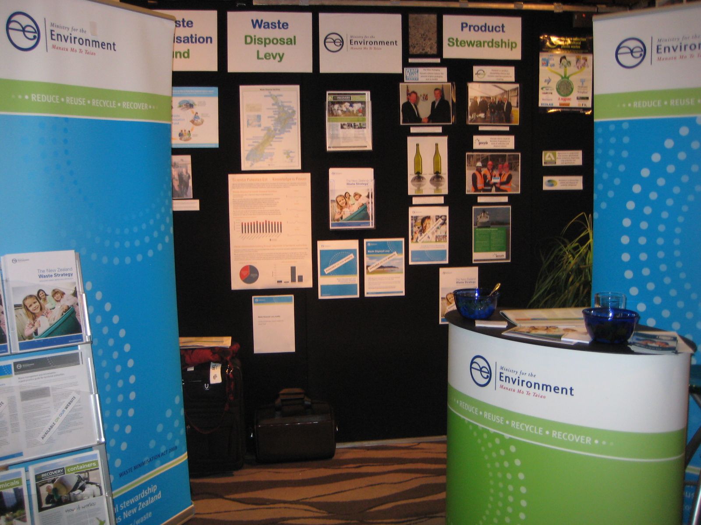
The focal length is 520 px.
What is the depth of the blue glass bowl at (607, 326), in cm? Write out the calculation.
Edge pixels: (582, 314), (639, 318)
Physical size ~ 18.5 cm
Size in the image = sqrt((639 - 582)**2 + (318 - 314)**2) = 57 px
Depth = focal length * physical size / size in the image = 520 * 18.5 / 57 = 168.8 cm
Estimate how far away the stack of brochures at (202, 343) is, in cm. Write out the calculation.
Edge pixels: (178, 342), (231, 342)
Physical size ~ 32.2 cm
Size in the image = 231 - 178 = 53 px
Depth = focal length * physical size / size in the image = 520 * 32.2 / 53 = 315.9 cm
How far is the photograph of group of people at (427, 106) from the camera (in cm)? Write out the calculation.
Edge pixels: (400, 103), (454, 103)
Physical size ~ 34.7 cm
Size in the image = 454 - 400 = 54 px
Depth = focal length * physical size / size in the image = 520 * 34.7 / 54 = 334.1 cm
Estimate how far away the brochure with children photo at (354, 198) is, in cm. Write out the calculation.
Edge pixels: (351, 167), (351, 229)
Physical size ~ 39.0 cm
Size in the image = 229 - 167 = 62 px
Depth = focal length * physical size / size in the image = 520 * 39.0 / 62 = 327.1 cm
